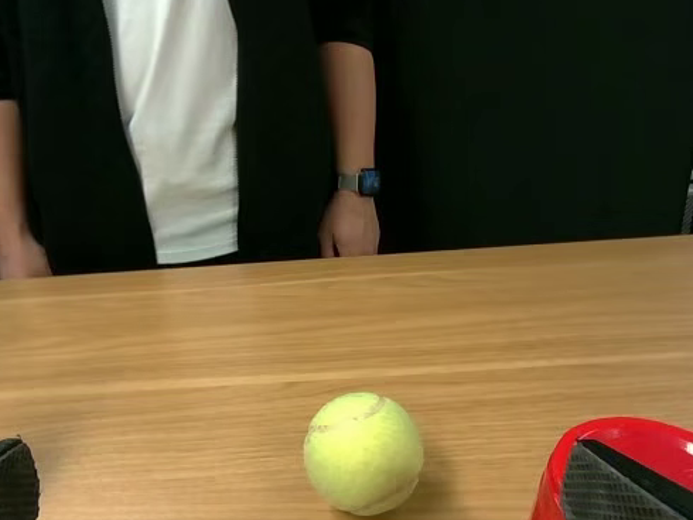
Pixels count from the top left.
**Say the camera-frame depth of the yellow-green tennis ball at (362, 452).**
It's 0.276m away.

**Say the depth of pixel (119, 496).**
It's 0.320m away.

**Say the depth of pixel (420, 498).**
It's 0.315m away.

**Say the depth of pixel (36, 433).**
It's 0.375m away.

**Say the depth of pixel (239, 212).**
It's 0.691m away.

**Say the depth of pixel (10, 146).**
It's 0.675m away.

